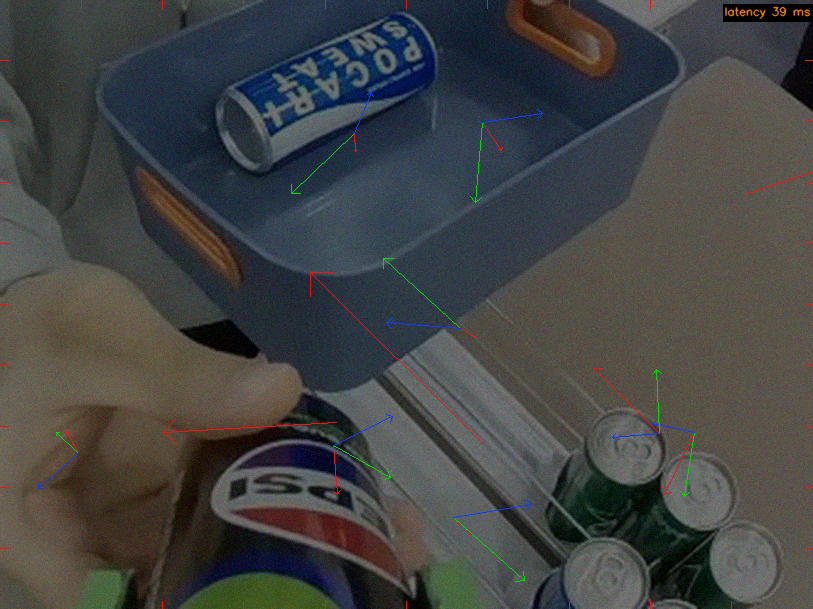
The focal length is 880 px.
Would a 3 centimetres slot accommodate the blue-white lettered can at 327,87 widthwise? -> nope
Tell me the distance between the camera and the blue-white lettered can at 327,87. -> 48.1 centimetres
